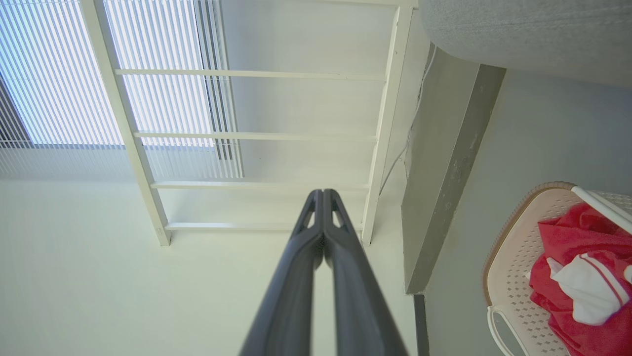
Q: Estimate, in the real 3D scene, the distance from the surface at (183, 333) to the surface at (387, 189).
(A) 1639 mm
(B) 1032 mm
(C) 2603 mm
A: B
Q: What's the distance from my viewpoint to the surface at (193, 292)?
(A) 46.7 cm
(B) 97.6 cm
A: B
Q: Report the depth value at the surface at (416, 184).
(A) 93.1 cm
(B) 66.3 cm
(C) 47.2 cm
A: A
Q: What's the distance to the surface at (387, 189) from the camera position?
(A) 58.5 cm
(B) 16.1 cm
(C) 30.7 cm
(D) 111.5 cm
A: D
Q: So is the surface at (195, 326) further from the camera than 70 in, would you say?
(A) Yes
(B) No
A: B
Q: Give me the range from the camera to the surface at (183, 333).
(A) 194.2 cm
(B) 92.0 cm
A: B
